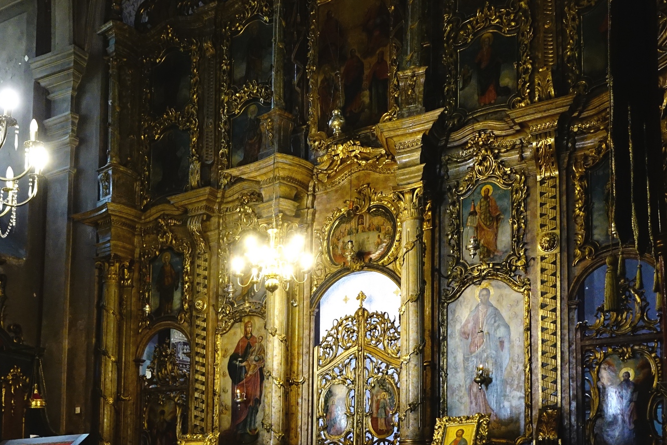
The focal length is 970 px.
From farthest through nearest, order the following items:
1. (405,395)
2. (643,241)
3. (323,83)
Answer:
1. (323,83)
2. (405,395)
3. (643,241)

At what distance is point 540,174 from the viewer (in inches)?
422

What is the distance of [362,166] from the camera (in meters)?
12.1

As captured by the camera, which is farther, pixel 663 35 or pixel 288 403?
pixel 288 403

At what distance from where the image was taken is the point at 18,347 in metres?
13.1

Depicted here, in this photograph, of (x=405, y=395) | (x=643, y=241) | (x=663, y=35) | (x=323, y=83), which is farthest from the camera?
(x=323, y=83)

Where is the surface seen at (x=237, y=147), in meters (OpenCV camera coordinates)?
(-1.34, -1.05, 13.44)

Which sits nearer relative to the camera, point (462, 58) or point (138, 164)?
point (462, 58)

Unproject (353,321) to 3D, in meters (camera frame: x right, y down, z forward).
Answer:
(0.25, 1.22, 11.91)

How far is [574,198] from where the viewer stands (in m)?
10.5

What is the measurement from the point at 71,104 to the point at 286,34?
3.62m

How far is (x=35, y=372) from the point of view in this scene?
1337 cm

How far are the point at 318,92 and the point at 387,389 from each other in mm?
4029

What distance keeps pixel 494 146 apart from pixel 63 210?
21.4ft

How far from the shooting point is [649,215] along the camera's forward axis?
17.4 ft

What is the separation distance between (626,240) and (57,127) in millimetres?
10567

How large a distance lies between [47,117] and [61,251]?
215cm

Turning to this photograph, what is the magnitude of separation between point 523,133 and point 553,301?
75.2 inches

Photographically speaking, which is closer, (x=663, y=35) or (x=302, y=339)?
(x=663, y=35)

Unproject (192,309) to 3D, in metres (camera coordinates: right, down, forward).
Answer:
(-1.94, 1.20, 13.16)

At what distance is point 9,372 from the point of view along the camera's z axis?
1299 cm

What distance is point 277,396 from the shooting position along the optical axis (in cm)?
1182

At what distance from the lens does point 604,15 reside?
1072 cm
